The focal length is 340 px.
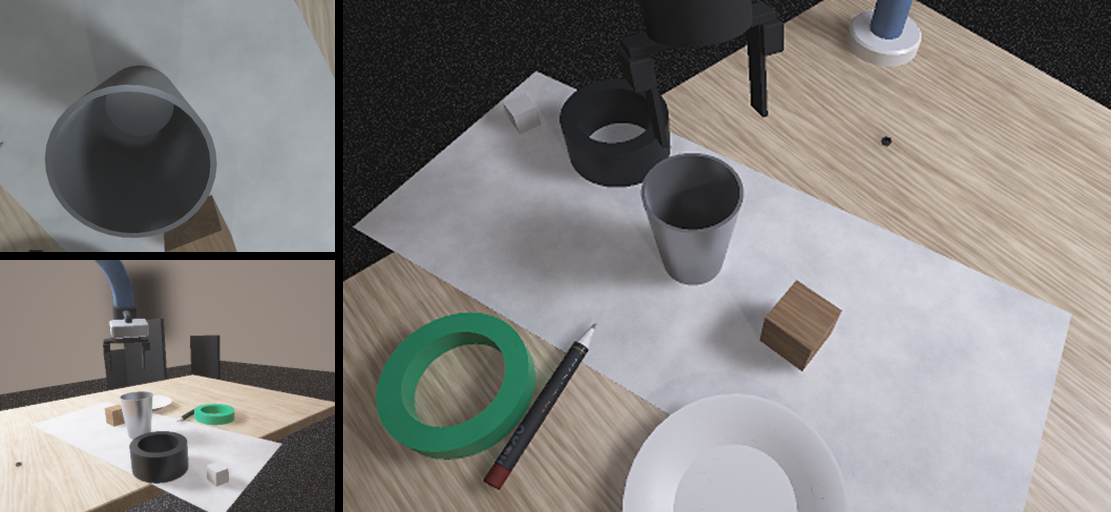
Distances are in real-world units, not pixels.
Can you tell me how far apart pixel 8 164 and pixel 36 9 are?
122 mm

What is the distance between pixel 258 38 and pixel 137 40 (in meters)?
0.085

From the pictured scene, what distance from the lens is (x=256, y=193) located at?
0.285 m

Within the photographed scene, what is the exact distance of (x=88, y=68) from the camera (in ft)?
0.794

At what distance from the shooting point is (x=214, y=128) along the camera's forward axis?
26.2 cm

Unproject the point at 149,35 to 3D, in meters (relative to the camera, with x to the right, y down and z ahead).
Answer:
(-0.012, -0.063, 0.235)

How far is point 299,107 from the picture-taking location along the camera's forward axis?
10.18 inches

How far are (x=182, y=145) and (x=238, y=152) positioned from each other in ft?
0.245

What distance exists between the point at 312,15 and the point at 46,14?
181 millimetres

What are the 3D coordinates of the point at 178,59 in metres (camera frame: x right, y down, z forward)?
(0.008, -0.047, 0.242)

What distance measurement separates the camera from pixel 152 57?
241 millimetres

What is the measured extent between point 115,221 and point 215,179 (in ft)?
0.395

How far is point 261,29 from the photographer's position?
0.236 meters

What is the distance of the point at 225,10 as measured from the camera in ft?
0.757

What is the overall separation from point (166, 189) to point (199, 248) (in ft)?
0.250

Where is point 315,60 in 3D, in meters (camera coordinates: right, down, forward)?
(0.106, -0.047, 0.246)

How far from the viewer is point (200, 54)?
0.791 ft

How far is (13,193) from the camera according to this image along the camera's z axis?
0.278 metres
